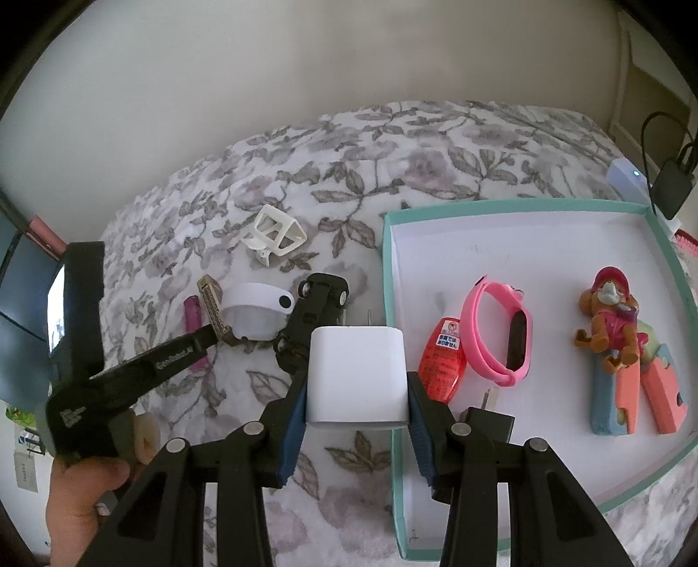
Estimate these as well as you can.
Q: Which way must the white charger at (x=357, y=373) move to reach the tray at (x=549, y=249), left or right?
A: right
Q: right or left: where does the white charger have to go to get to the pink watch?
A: right
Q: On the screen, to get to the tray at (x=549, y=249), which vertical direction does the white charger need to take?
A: up
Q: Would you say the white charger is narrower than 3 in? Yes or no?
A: Yes
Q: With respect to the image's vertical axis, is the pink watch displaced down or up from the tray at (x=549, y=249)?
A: down
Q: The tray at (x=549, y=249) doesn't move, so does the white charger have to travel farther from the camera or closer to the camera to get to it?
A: farther
